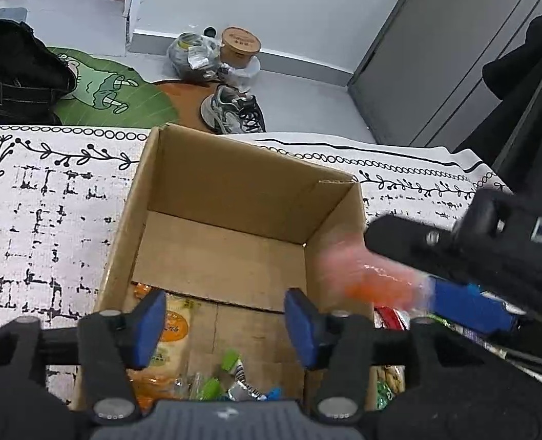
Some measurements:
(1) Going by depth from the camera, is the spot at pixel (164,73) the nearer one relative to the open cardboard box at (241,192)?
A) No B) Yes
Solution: A)
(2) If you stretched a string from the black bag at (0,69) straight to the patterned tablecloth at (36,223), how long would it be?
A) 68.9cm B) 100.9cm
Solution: A)
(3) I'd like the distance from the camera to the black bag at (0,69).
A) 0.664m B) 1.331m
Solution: A)
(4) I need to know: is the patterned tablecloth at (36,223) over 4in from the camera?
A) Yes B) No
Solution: A)
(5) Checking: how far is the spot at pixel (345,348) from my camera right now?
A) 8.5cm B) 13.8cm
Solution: A)
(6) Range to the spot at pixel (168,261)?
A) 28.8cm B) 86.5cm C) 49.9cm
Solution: A)
